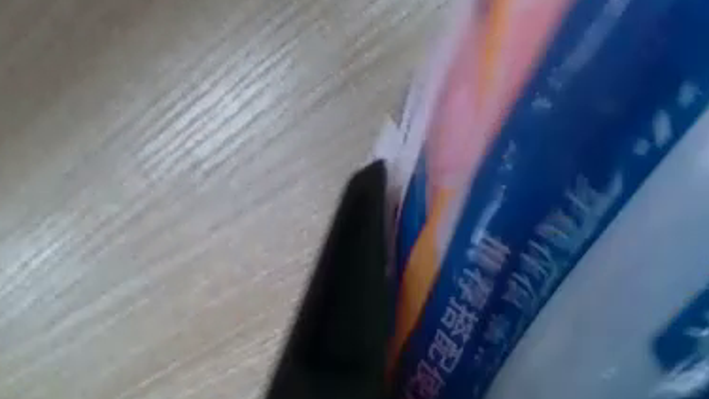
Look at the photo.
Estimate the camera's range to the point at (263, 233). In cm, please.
23.2 centimetres.
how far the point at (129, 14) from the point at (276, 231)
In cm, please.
9.4 centimetres.
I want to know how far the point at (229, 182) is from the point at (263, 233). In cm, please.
2.3 centimetres.
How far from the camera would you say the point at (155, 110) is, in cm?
23.5 centimetres.
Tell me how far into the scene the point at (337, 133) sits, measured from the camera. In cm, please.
21.4 centimetres.
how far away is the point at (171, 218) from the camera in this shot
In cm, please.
24.3 centimetres.
